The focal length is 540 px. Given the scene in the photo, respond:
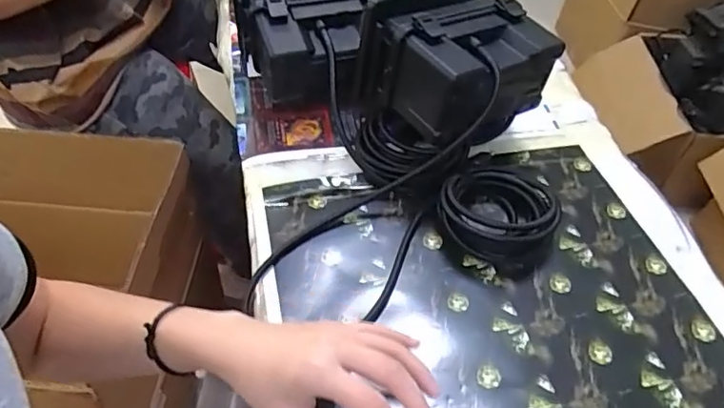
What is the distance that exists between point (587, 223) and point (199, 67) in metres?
0.890

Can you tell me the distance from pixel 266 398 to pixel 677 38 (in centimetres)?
165.6

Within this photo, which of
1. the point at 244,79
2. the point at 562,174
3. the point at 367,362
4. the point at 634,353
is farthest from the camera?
the point at 244,79

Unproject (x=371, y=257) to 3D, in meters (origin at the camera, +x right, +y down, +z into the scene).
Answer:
(0.009, 0.051, 0.520)

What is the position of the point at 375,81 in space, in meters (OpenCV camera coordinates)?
(0.015, -0.131, 0.580)

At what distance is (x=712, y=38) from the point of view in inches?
54.98

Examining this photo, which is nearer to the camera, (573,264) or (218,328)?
(218,328)

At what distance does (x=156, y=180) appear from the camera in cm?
95.7

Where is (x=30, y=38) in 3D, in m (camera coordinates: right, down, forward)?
(-0.507, -0.253, 0.830)

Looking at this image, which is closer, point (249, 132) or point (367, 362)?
point (367, 362)

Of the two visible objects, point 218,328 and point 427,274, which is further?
point 427,274

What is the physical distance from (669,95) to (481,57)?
45.54 inches

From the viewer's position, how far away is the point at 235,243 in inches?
45.16

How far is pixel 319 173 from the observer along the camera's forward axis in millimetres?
604

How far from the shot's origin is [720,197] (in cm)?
124.5

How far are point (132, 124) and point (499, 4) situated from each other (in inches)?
24.48

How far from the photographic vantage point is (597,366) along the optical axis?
0.453 metres

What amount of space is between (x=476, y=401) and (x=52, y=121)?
82.2 centimetres

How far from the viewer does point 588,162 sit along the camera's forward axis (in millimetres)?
615

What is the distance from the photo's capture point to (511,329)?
47.2 cm

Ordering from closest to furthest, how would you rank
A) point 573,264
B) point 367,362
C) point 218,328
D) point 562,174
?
point 367,362, point 218,328, point 573,264, point 562,174

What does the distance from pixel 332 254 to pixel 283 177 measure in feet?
0.416

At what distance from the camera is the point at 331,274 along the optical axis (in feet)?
1.655
